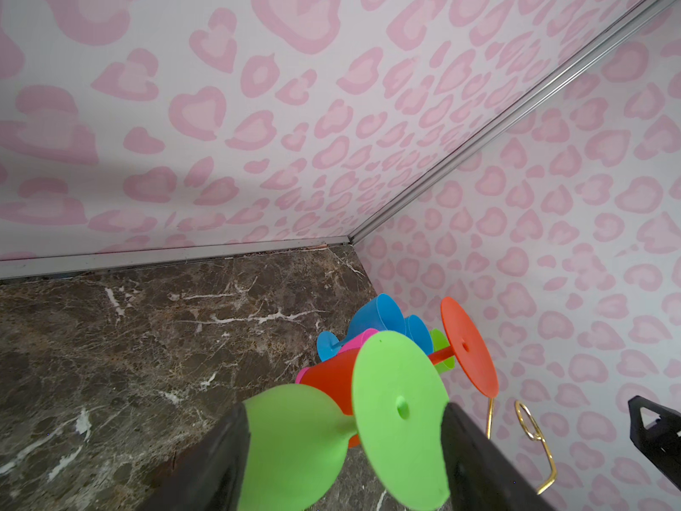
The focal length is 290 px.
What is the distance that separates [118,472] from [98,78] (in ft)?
1.155

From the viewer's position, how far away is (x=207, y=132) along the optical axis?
0.321 metres

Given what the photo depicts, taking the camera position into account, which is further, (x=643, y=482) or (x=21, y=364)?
(x=643, y=482)

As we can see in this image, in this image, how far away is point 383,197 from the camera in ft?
2.625

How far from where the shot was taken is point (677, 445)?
1.176 ft

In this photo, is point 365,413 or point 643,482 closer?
point 365,413

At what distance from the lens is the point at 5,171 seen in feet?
0.817

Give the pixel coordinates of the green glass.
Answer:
[299, 442]

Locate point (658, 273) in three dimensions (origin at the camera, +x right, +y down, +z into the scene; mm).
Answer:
(668, 36, 594)

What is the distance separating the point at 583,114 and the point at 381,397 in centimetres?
79.8

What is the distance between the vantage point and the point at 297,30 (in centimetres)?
27.5

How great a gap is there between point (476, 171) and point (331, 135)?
1.607 feet

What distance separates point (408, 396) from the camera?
0.151m

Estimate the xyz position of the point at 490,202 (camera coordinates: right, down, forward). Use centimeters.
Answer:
(39.2, -12.8, 74.5)

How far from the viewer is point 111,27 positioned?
0.672 ft

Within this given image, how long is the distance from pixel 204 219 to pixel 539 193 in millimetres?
742

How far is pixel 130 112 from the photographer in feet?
0.855

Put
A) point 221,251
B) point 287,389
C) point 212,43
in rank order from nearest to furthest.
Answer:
point 287,389 → point 212,43 → point 221,251
